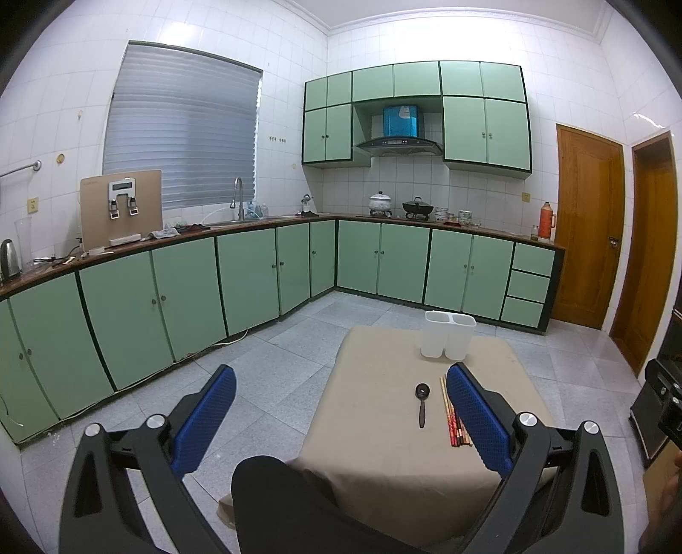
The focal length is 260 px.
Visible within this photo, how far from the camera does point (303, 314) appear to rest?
2182mm

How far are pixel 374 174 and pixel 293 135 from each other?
3.293ft

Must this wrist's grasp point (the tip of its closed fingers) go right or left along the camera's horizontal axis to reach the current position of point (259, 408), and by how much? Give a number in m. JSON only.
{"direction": "left", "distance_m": 0.394}

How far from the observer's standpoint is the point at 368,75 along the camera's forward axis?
6.390 feet

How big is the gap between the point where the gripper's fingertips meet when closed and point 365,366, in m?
0.590

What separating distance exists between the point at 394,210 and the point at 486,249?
3.845 ft

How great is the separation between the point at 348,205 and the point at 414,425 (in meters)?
2.821

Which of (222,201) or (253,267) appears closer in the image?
(253,267)

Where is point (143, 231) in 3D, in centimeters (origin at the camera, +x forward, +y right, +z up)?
(118.4, -115.8, 34.4)

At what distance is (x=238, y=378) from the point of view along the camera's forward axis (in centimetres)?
133.6

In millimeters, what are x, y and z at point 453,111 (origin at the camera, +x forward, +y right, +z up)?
(1705, 971, 1536)

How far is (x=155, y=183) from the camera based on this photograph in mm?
1187

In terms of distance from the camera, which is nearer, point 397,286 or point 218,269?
point 218,269

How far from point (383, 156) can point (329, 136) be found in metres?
0.633

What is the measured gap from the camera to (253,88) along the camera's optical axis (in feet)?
6.035

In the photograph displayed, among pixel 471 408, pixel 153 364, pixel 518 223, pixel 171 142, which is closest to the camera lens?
pixel 471 408

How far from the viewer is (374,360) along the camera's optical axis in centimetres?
71.9

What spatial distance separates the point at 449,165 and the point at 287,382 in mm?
2241

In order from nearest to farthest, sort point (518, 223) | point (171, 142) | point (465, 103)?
point (171, 142) < point (465, 103) < point (518, 223)

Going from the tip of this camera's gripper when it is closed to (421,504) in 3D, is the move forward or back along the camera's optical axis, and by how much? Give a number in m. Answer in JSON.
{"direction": "forward", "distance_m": 0.213}

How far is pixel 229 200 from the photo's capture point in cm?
201.7

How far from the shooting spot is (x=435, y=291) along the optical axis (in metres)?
2.207

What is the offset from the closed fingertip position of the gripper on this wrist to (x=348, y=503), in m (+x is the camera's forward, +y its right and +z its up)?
(0.245, 0.016, -0.371)

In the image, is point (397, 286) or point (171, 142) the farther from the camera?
point (397, 286)

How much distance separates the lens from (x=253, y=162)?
2136mm

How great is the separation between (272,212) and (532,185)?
2613 millimetres

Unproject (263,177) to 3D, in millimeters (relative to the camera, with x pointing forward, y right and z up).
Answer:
(2280, -745, 1077)
